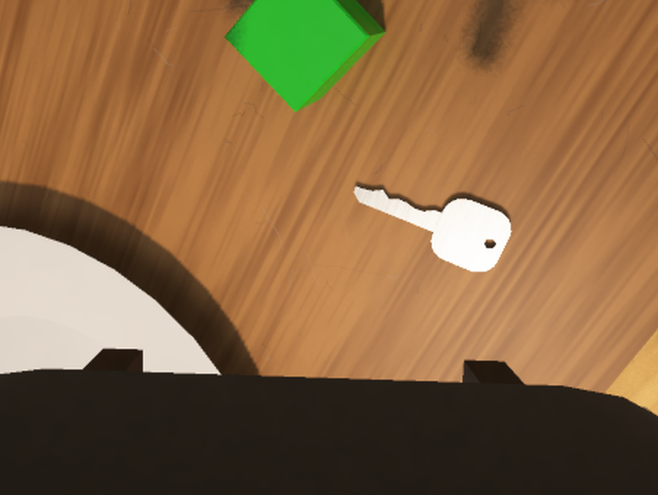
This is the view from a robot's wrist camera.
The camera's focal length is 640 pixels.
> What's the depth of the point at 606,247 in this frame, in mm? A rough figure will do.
221 mm
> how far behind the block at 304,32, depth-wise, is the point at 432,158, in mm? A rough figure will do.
37 mm
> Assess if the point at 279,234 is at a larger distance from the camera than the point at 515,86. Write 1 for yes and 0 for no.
1
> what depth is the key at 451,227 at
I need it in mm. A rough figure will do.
228 mm
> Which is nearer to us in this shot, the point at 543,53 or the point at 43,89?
the point at 543,53
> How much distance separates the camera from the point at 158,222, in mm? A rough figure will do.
260 mm
